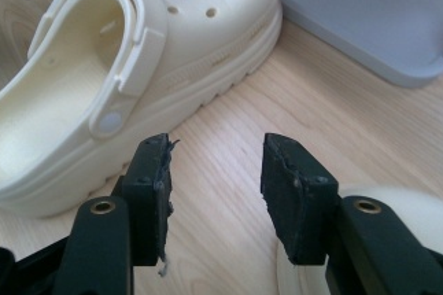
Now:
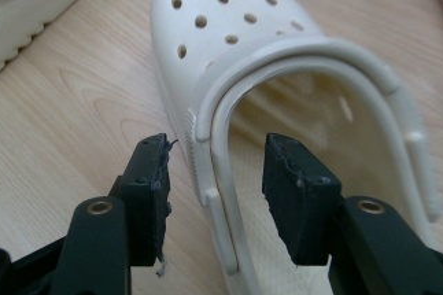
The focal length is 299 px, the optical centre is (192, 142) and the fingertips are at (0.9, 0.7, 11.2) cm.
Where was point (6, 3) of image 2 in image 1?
[108, 141]
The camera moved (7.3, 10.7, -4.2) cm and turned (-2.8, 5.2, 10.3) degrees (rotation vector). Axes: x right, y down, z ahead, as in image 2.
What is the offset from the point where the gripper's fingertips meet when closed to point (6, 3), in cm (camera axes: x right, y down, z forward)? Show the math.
Same point in image 1: (108, 141)
Lens distortion: small
Corrected for the turn = (108, 141) rotated by (2.8, -5.2, -10.3) degrees = (78, 144)
Shift in y = 144 − 3 = 141 px
Pixels from centre = 144 − 142 = 2 px
Depth = (focal length × move down − pixels from centre × move ahead) ÷ shift = (299 × 10.7 − 2 × (-4.2)) ÷ 141 = (3199.3 − (-8.4)) ÷ 141 = 3207.7 ÷ 141 = 22.7 cm
Right of the camera ≈ -14.3 cm
Down from the camera ≈ -10.7 cm
From the fingertips = (right, down, depth) − fingertips = (-14.3, -10.7, 22.7) − (0.9, 0.7, 11.2) = (-15.2, -11.4, 11.5) cm
Between the fingers? no
